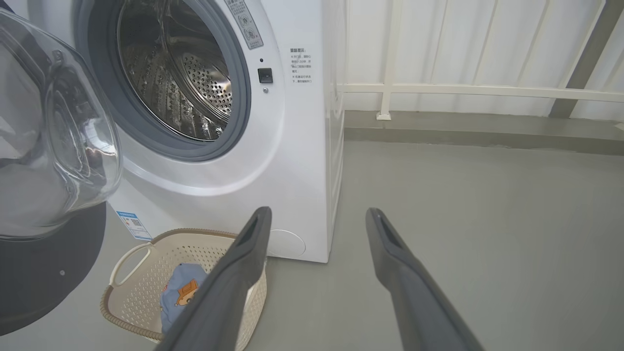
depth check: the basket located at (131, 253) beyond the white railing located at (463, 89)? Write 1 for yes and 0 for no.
0
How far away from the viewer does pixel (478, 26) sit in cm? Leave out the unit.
101.2
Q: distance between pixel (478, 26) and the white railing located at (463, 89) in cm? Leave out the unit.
26.3
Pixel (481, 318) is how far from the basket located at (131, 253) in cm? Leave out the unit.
75.1
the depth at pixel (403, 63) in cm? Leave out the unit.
116.0
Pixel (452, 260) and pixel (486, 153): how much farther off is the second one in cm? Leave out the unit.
42.9
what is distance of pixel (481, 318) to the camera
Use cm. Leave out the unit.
49.4
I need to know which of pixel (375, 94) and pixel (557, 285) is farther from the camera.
pixel (375, 94)
